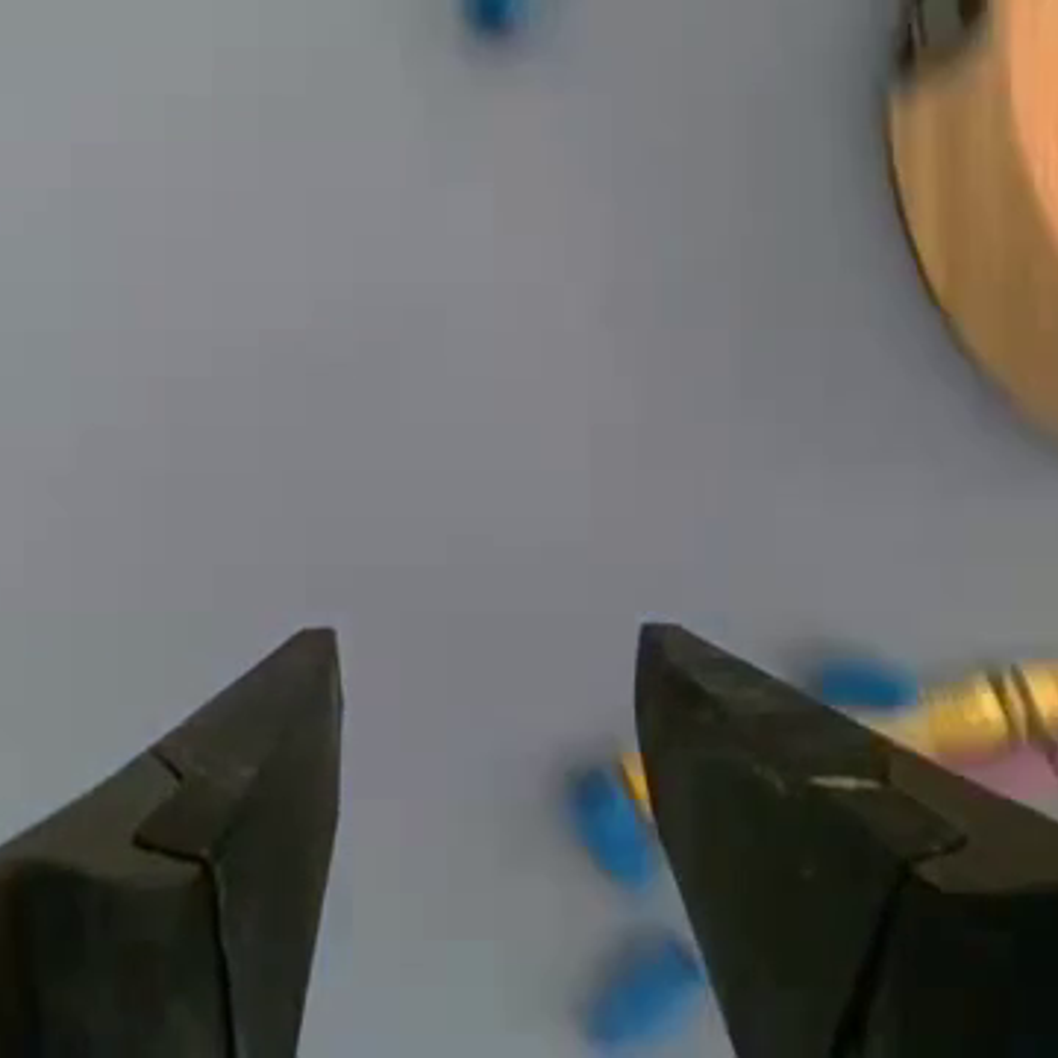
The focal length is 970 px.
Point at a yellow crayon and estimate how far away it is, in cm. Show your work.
Pixel: (1009, 706)
Edges: (984, 670), (1004, 750)
Apparent span = sqrt((1004 - 984)^2 + (750 - 670)^2) = 82 px
Real span ≈ 1.5 cm
Depth = focal length * real span / apparent span = 970 * 1.5 / 82 = 17.7 cm
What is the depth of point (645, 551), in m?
0.174
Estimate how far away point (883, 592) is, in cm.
17.6
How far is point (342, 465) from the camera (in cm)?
17.1
